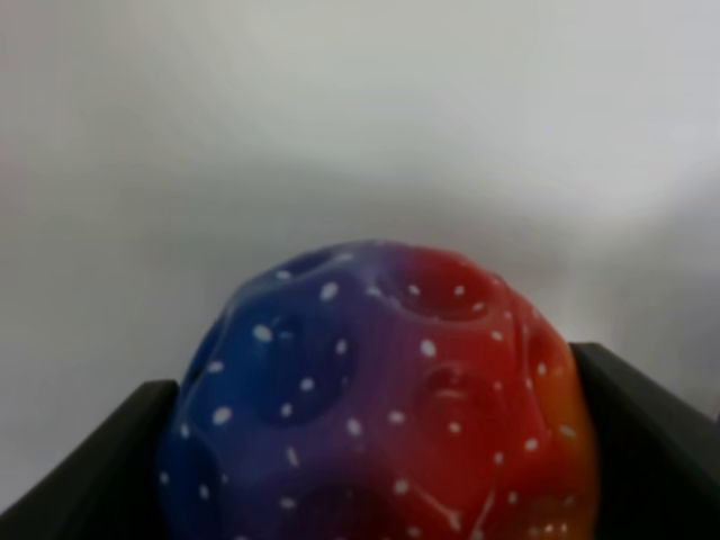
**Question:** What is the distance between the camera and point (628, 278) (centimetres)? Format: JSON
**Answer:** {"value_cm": 11.7}

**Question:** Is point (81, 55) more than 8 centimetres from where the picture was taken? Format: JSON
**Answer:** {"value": true}

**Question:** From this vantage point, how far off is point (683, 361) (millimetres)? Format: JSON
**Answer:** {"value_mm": 118}

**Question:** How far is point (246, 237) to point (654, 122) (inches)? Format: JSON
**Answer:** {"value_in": 2.9}

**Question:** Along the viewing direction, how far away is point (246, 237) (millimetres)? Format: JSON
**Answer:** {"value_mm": 117}

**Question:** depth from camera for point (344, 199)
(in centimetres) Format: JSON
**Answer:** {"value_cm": 11.7}

